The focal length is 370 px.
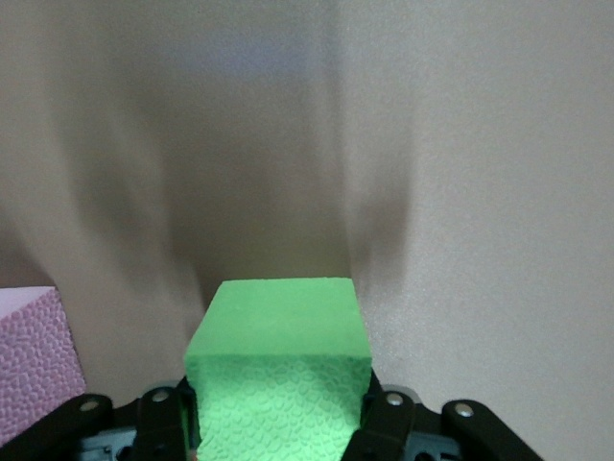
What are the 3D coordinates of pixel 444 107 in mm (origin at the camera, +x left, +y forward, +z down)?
(-52, 143, -49)

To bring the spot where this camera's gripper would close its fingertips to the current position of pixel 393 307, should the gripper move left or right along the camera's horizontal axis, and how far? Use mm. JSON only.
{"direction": "right", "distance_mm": 49}

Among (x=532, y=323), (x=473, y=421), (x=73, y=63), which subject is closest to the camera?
(x=473, y=421)

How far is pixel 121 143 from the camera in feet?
0.50

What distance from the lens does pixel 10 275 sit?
17.4 cm

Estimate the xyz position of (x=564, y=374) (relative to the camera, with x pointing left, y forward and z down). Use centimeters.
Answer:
(-12.2, 17.7, 6.7)

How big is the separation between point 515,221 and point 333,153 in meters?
0.08

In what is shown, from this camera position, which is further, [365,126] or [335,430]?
[365,126]

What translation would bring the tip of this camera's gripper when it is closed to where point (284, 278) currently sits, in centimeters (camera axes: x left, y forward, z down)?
(0.1, 0.4, -4.3)

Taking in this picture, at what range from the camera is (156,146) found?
0.15 m

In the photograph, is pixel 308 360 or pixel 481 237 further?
pixel 481 237

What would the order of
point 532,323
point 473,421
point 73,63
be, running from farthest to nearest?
point 532,323 > point 73,63 > point 473,421

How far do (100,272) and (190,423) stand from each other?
9.0 centimetres

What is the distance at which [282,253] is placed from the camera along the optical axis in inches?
6.47

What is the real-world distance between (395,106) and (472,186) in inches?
1.80

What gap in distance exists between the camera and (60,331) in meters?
0.18

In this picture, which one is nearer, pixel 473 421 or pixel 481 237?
pixel 473 421

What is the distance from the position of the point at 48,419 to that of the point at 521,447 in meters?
0.12

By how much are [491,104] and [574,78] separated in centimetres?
3.0

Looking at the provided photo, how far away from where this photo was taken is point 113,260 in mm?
169

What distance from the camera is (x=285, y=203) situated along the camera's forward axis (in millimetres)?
157

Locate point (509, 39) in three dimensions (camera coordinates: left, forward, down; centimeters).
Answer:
(-7.3, 13.5, -7.1)

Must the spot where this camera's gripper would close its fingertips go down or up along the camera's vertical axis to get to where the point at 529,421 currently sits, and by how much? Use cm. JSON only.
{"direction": "down", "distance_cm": 3.2}

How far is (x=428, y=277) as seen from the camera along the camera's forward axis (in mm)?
165

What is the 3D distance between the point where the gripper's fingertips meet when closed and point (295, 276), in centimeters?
4.4

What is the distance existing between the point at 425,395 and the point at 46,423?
0.16 m

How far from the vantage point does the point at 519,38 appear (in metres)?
0.13
